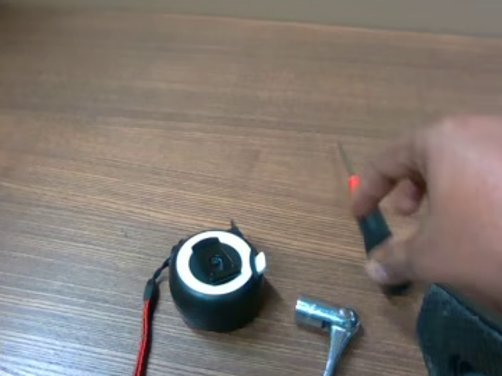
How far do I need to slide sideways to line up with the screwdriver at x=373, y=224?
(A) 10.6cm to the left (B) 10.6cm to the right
(B) 10.6cm to the right
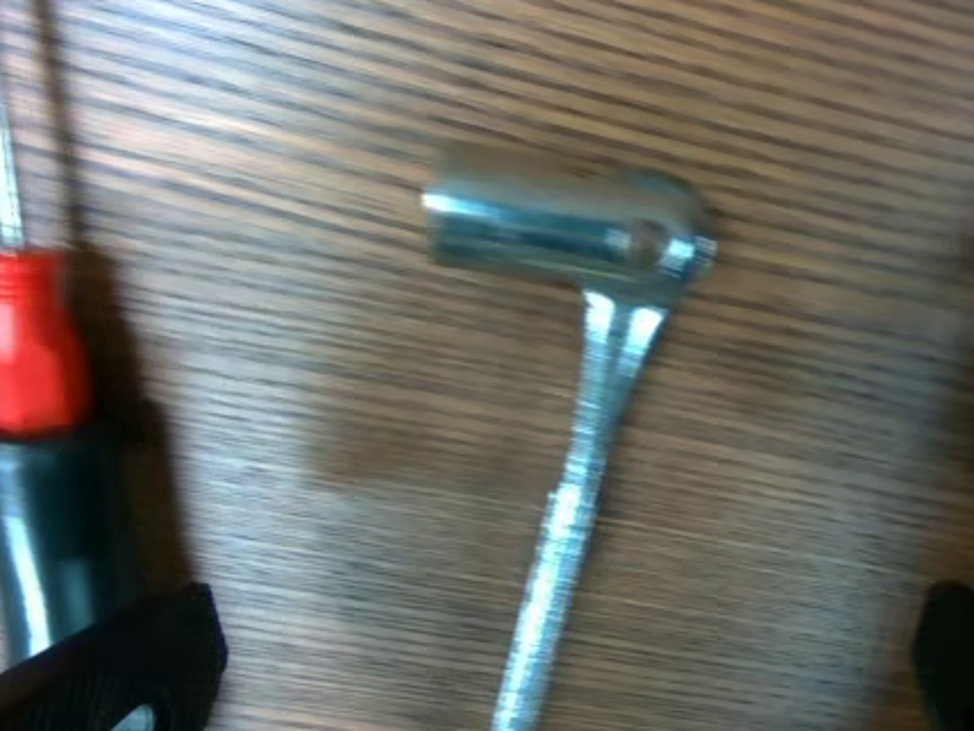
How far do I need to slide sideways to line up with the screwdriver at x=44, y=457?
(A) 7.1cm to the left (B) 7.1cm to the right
(A) 7.1cm to the left
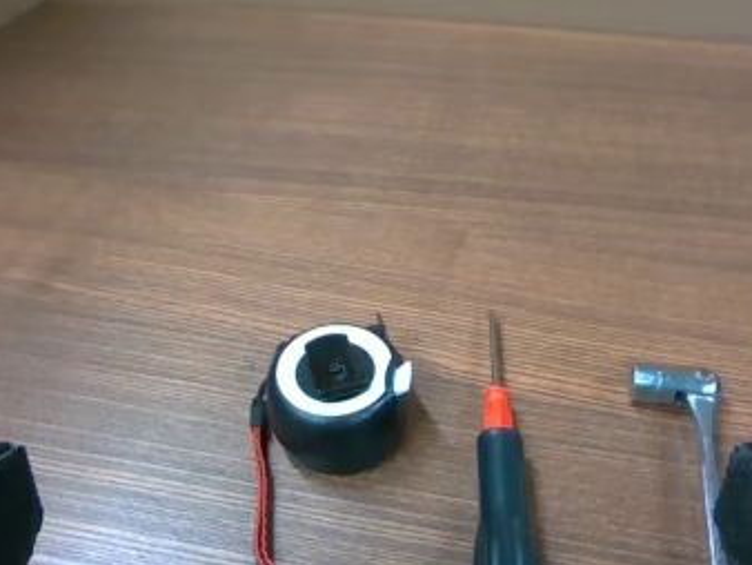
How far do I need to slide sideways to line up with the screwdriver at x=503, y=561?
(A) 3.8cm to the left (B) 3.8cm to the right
(B) 3.8cm to the right
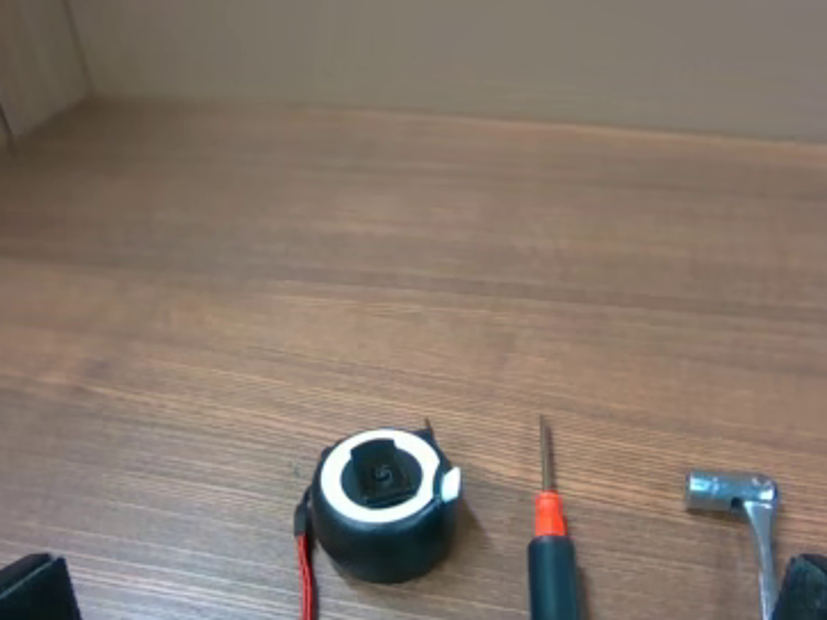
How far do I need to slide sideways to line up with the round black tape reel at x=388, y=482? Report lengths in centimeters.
1.6cm to the left.
